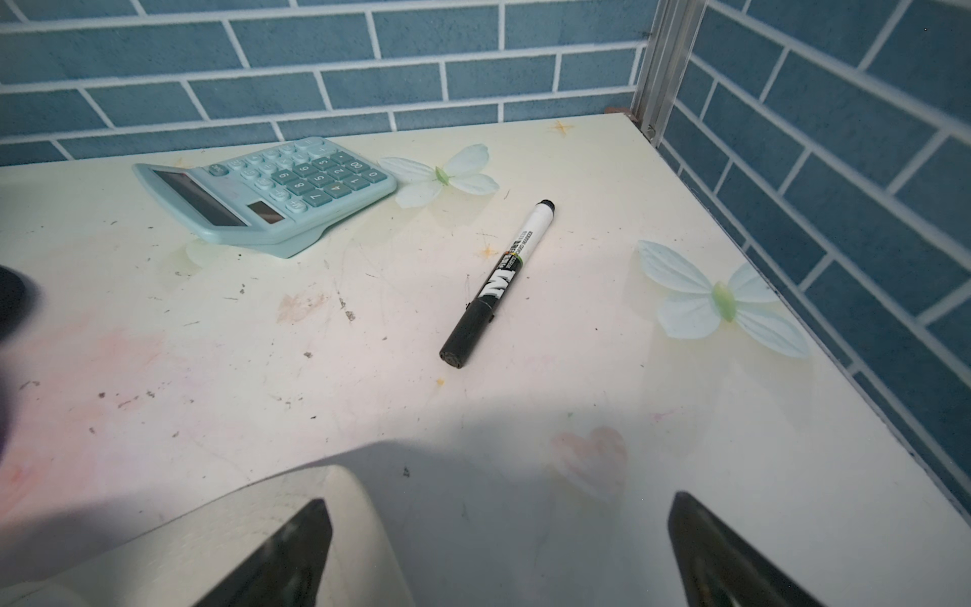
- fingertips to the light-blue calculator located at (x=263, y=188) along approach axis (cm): 20.6
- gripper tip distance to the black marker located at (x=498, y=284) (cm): 14.3
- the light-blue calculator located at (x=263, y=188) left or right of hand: left
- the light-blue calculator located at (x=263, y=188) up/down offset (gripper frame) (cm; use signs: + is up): 5.2
